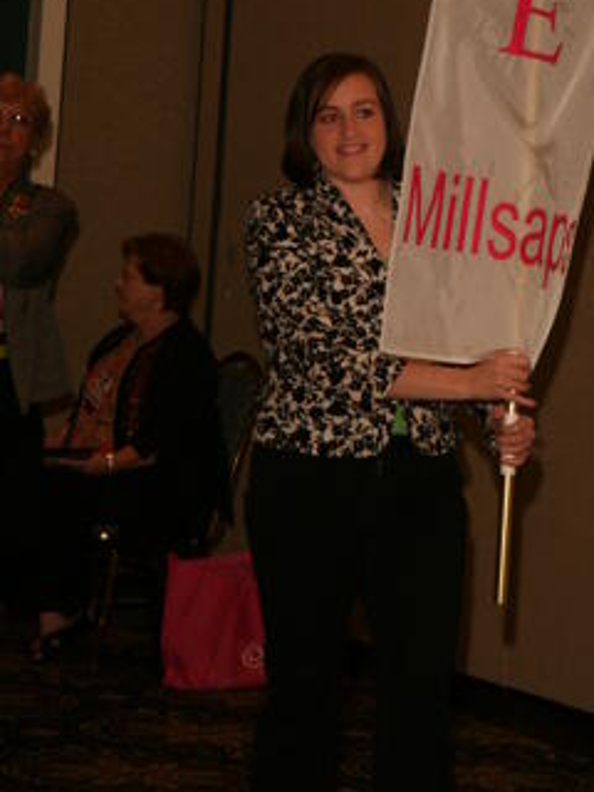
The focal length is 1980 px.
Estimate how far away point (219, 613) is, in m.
5.54
